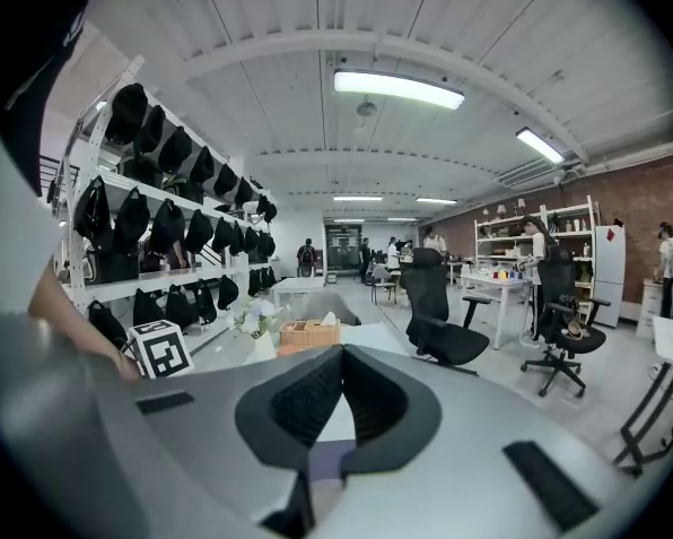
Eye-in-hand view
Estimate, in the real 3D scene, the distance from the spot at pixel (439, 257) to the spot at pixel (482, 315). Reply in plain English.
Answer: Straight-line distance, the spot at pixel (439, 257) to the spot at pixel (482, 315): 212.5 centimeters.
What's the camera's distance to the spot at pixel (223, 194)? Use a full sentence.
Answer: Looking through the camera, the spot at pixel (223, 194) is about 112.0 centimeters away.
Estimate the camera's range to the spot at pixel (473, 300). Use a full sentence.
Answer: From the lens, the spot at pixel (473, 300) is about 119.0 centimeters away.
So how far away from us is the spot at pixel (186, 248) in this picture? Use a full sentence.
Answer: The spot at pixel (186, 248) lies at roughly 83.8 centimeters from the camera.
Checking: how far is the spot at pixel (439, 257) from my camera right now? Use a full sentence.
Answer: In camera coordinates, the spot at pixel (439, 257) has a depth of 142.0 centimeters.
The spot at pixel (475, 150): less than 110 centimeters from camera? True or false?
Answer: False.
